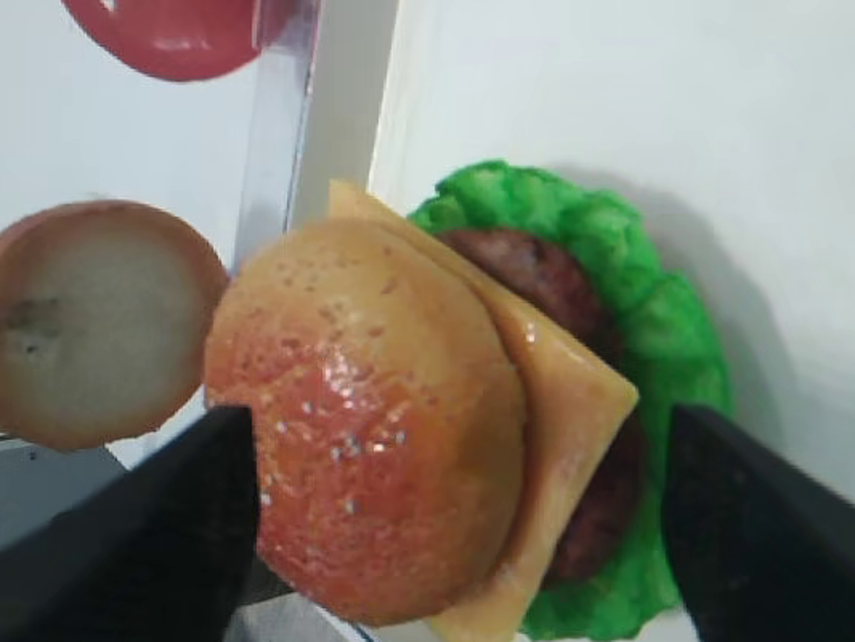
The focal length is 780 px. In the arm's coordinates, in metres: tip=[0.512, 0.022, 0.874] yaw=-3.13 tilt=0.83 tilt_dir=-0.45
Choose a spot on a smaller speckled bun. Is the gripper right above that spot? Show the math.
Smaller speckled bun: at (369, 366)
Spot straight below the gripper: (591, 422)
Gap right in the image ≈ -0.033 m
Gap up in the image ≈ 0.009 m
Image right, in the arm's axes = (cos(yaw), sin(yaw)) = (cos(-3.13), sin(-3.13)) = (-1.000, -0.012)
Image up, in the arm's axes = (-sin(yaw), cos(yaw)) = (0.012, -1.000)
Move = gap right * image right + gap up * image up = -0.033 * (-1.000, -0.012) + 0.009 * (0.012, -1.000) = (0.033, -0.009) m
New position = tip + move = (0.512, 0.022) + (0.033, -0.009) = (0.545, 0.013) m
Length of the move = sqrt(0.033^2 + (-0.009)^2) = 0.034 m
Lined up (within 0.02 m)? 0.034 >= 0.02, so no
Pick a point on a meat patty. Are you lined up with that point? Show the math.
Meat patty: at (538, 270)
Spot straight below the gripper: (591, 422)
Gap right in the image ≈ -0.018 m
Gap up in the image ≈ 0.028 m
Image right, in the arm's axes = (cos(yaw), sin(yaw)) = (cos(-3.13), sin(-3.13)) = (-1.000, -0.012)
Image up, in the arm's axes = (-sin(yaw), cos(yaw)) = (0.012, -1.000)
Move = gap right * image right + gap up * image up = -0.018 * (-1.000, -0.012) + 0.028 * (0.012, -1.000) = (0.018, -0.028) m
New position = tip + move = (0.512, 0.022) + (0.018, -0.028) = (0.530, -0.006) m
Length of the move = sqrt(0.018^2 + (-0.028)^2) = 0.033 m
Lined up (within 0.02 m)? 0.033 >= 0.02, so no
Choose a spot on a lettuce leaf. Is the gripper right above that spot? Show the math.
Lettuce leaf: at (672, 358)
Spot straight below the gripper: (591, 422)
Gap right in the image ≈ -0.001 m
Gap up in the image ≈ 0.009 m
Image right, in the arm's axes = (cos(yaw), sin(yaw)) = (cos(-3.13), sin(-3.13)) = (-1.000, -0.012)
Image up, in the arm's axes = (-sin(yaw), cos(yaw)) = (0.012, -1.000)
Move = gap right * image right + gap up * image up = -0.001 * (-1.000, -0.012) + 0.009 * (0.012, -1.000) = (0.001, -0.009) m
New position = tip + move = (0.512, 0.022) + (0.001, -0.009) = (0.513, 0.013) m
Length of the move = sqrt(0.001^2 + (-0.009)^2) = 0.009 m
Lined up (within 0.02 m)? 0.009 < 0.02, so yes
